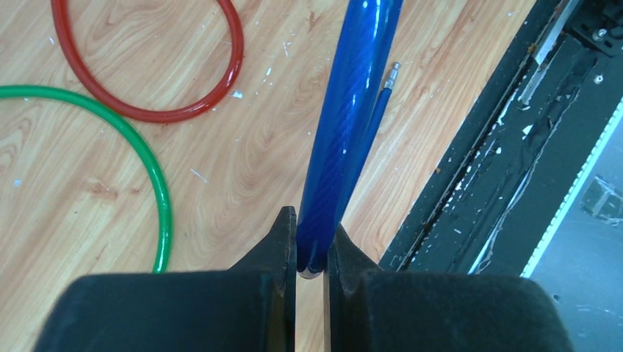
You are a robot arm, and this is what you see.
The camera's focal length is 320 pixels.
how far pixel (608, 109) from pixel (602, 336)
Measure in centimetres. 26.6 centimetres.
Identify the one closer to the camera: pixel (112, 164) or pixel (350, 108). Pixel (350, 108).
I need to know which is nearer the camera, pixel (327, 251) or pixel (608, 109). Pixel (327, 251).
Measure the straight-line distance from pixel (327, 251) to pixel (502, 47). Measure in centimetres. 38.5 centimetres.
